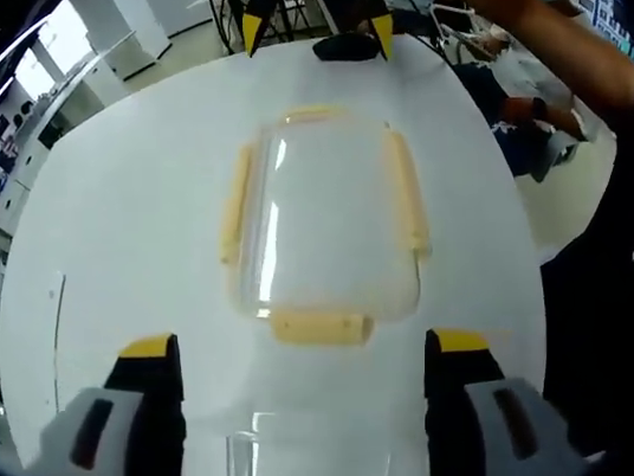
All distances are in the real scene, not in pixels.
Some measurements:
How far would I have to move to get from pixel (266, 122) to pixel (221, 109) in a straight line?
That's roughly 8.6 centimeters.
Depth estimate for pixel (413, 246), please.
17.0 centimeters, roughly.
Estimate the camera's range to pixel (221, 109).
Maybe 28.6 centimeters.
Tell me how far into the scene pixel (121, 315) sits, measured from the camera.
Estimated at 19.1 centimeters.
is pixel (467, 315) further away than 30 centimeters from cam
nope
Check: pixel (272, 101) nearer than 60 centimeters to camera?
yep
